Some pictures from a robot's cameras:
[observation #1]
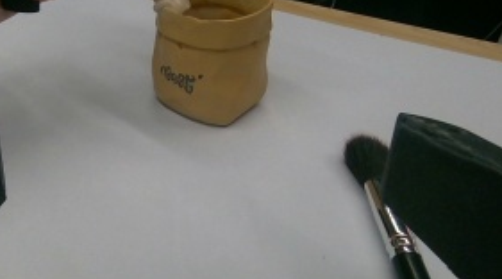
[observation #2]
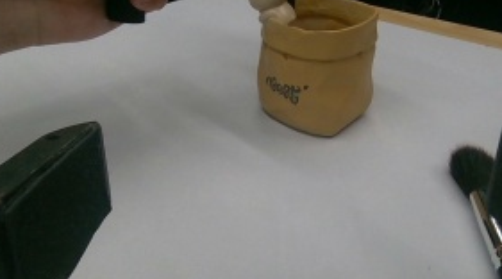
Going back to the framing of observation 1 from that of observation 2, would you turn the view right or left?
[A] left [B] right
[B] right
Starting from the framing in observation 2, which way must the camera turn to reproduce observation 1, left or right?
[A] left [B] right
[B] right
